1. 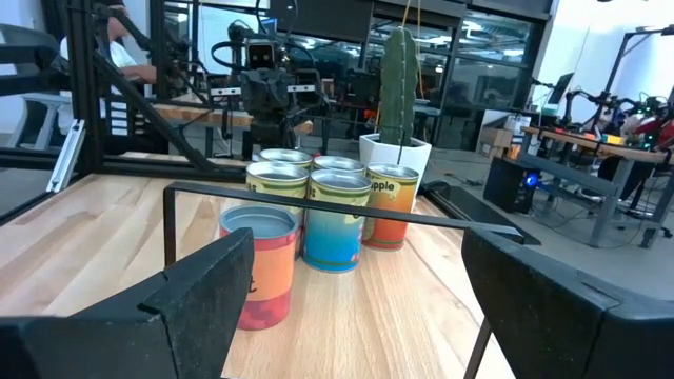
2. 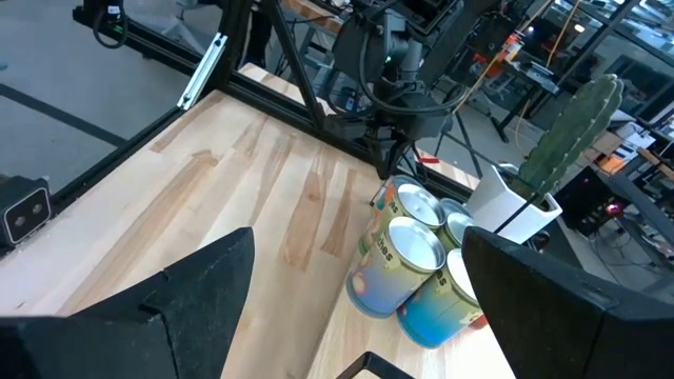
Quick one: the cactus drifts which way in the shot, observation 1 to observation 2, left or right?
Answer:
right
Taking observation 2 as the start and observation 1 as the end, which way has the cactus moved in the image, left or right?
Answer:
left
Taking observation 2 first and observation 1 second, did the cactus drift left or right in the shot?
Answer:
left
